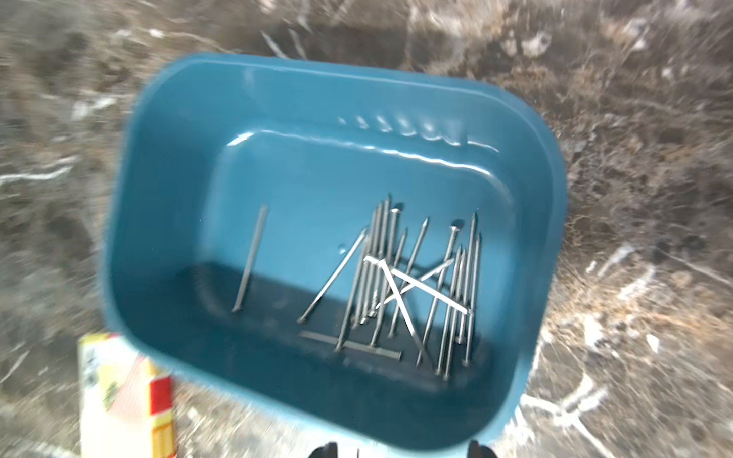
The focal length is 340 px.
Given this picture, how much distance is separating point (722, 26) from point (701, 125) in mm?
51

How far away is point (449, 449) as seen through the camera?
0.14m

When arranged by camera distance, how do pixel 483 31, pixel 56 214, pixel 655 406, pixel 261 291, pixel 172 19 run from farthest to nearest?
pixel 56 214, pixel 172 19, pixel 261 291, pixel 483 31, pixel 655 406

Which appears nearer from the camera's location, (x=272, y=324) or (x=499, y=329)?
(x=499, y=329)

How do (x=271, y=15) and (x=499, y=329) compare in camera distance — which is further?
(x=271, y=15)

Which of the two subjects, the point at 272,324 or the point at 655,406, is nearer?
the point at 655,406

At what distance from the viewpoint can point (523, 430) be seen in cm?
18.6

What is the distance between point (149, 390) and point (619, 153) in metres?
0.35

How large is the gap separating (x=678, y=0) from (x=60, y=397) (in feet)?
1.72

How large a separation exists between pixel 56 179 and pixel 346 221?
283mm

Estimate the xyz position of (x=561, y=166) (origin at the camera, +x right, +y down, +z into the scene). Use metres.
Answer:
(0.083, -0.024, 0.139)

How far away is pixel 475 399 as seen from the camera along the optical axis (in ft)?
0.59

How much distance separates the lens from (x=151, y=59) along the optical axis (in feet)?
1.04

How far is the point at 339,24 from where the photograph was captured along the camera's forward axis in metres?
0.26

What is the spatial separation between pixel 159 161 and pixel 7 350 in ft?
0.88

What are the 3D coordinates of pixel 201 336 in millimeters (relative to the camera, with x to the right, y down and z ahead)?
(-105, 66, 225)

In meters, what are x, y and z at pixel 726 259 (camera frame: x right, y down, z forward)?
(0.194, 0.015, 0.165)

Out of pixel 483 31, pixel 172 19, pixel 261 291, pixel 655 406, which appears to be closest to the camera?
pixel 655 406

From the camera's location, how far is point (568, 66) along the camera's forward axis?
0.20 meters

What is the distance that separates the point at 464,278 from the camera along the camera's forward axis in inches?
8.05

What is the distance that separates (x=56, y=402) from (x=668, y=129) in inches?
19.58

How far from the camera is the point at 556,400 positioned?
18.2cm

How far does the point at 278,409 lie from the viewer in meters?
0.17
